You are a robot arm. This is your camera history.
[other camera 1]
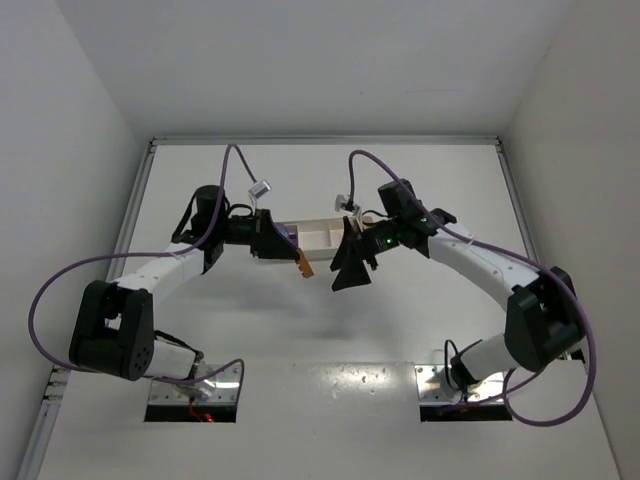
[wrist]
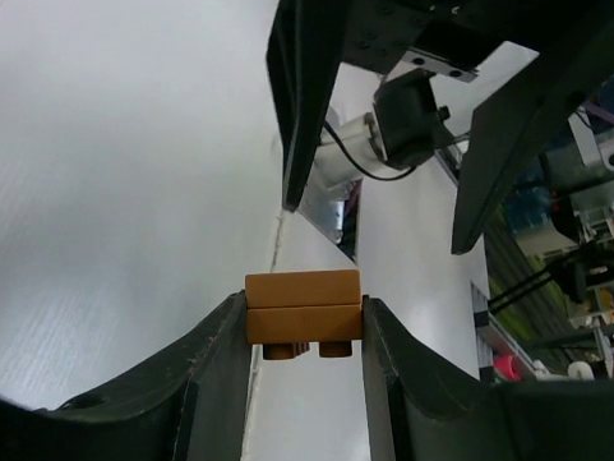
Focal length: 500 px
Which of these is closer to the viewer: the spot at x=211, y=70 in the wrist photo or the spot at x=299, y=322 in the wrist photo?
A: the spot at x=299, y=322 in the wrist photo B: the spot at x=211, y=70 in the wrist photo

A: the spot at x=299, y=322 in the wrist photo

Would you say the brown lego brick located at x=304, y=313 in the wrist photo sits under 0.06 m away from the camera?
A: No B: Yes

A: No

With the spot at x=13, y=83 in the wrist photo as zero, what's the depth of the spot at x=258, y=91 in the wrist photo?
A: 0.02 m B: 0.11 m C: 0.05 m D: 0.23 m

D: 0.23 m

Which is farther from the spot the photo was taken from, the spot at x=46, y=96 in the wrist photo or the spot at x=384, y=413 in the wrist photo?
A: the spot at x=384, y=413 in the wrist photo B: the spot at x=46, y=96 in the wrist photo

B: the spot at x=46, y=96 in the wrist photo

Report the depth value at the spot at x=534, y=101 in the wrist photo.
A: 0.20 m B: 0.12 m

A: 0.20 m

